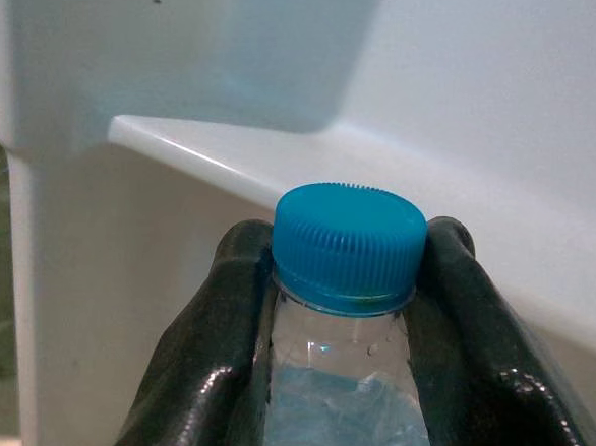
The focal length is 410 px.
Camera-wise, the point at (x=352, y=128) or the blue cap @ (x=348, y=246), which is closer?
the blue cap @ (x=348, y=246)
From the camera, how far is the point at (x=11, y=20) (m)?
0.109 m
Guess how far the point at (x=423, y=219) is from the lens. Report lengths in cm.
8.0 cm
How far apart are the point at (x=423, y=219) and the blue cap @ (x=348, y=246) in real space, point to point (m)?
0.020 m
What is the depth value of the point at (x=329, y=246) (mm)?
70 mm
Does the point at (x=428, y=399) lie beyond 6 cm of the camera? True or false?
true
